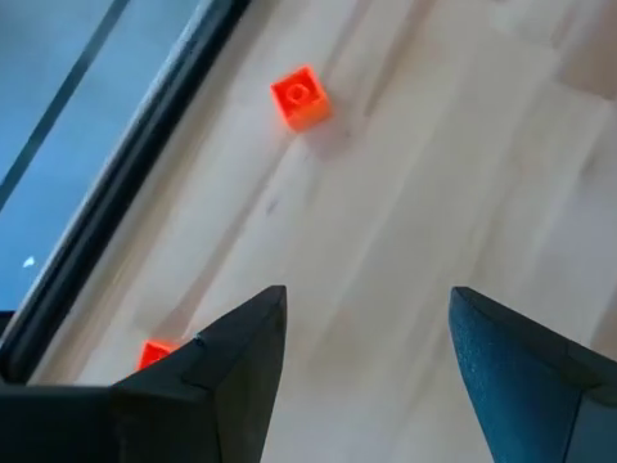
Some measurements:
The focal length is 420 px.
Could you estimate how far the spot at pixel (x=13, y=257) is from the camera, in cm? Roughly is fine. Around 163 cm
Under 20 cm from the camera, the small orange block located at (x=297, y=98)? No
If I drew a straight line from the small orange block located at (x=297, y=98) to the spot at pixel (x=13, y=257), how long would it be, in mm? Around 1745 mm
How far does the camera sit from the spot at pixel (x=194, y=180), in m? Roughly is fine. Around 0.31 m
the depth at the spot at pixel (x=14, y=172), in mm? Around 1716 mm
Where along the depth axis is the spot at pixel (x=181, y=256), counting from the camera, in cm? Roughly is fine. Around 30 cm
